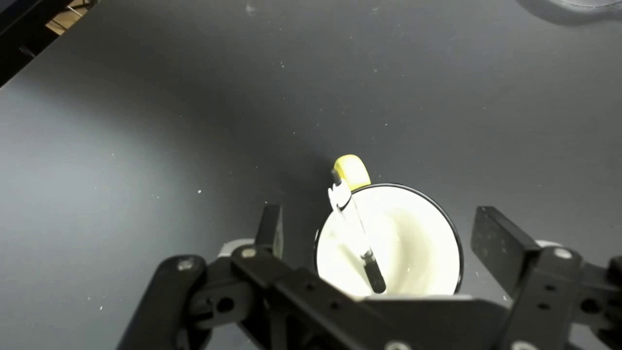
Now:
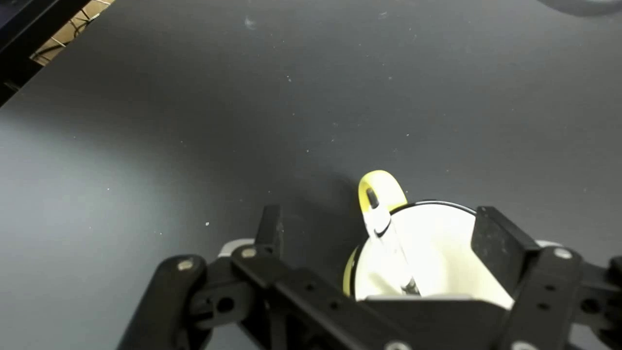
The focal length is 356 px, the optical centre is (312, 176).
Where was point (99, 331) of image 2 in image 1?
[98, 277]
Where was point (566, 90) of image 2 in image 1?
[536, 94]
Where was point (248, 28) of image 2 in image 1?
[248, 14]
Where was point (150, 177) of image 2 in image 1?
[150, 146]
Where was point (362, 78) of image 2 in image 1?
[350, 69]
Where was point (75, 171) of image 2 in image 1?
[82, 136]
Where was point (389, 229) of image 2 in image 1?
[349, 205]
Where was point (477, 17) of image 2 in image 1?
[463, 18]
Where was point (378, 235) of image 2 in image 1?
[340, 209]
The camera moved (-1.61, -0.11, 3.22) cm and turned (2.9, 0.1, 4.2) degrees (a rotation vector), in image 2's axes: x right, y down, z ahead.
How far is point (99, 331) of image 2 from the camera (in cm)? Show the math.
Match in image 1: (98, 277)
Lens distortion: small
With the camera's turn undone = (98, 277) rotated by (-2.9, -0.1, -4.2) degrees = (102, 313)
Parallax in y = 313 - 331 = -18 px
Pixels from centre = 313 - 176 = 137 px
Depth = (focal length · move down - pixels from centre · move ahead) / parallax = (356 · (-0.11) - 137 · 3.22) / (-18) = (-39.16 - 441.14) / (-18) = -480.3 / (-18) = 26.7 cm
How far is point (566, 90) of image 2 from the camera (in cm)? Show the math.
Match in image 1: (536, 94)
Lens distortion: small
With the camera's turn undone = (536, 94) rotated by (-2.9, -0.1, -4.2) degrees = (527, 97)
Parallax in x = 527 - 566 = -39 px
Pixels from centre = 527 - 312 = 215 px
Depth = (focal length · move right - pixels from centre · move ahead) / parallax = (356 · (-1.61) - 215 · 3.22) / (-39) = (-573.16 - 692.3) / (-39) = -1265.46 / (-39) = 32.4 cm
